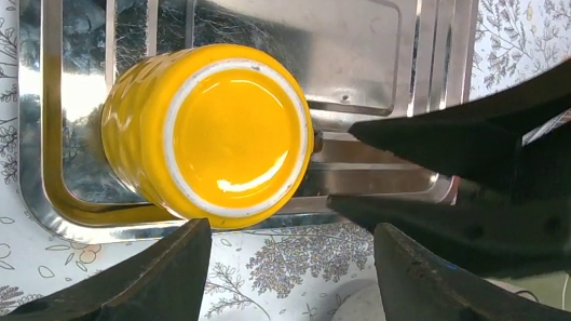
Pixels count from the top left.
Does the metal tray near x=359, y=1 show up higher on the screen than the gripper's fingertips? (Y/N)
Y.
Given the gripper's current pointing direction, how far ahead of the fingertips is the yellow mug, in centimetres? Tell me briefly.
Roughly 4.8 cm ahead of the tips.
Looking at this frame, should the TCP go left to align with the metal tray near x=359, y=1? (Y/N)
N
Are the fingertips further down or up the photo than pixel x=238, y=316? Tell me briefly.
In the photo, the fingertips appear further up.
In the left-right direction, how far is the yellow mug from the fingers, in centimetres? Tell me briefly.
Approximately 3.5 cm to the left.
